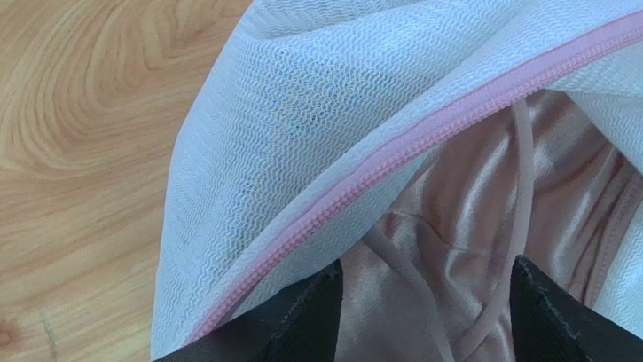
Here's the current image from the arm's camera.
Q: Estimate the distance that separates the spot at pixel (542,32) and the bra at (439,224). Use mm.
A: 80 mm
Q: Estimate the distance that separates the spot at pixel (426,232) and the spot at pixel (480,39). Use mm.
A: 73 mm
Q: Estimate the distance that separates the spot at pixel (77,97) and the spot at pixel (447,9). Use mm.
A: 139 mm
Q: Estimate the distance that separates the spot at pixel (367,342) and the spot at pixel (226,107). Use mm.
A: 84 mm
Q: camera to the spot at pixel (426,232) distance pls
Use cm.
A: 17.1 cm
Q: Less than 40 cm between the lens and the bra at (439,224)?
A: Yes
